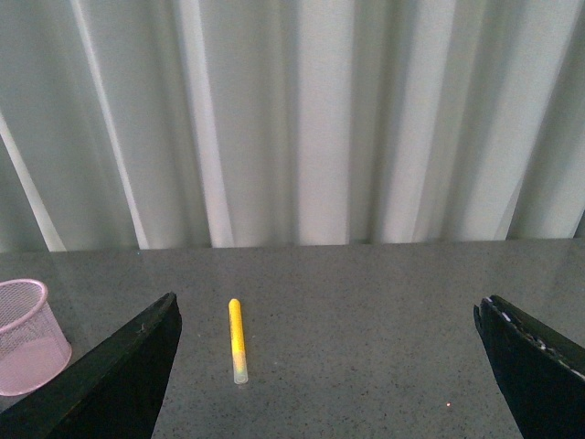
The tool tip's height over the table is 11 in.
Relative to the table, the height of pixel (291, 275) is 0 in.
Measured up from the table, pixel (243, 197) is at 4 in.
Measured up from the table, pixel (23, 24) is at 14 in.
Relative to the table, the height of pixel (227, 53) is 13 in.
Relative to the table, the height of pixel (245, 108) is 10 in.
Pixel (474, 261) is 0 in above the table.
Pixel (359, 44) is 13 in above the table.
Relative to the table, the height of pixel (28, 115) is 10 in.
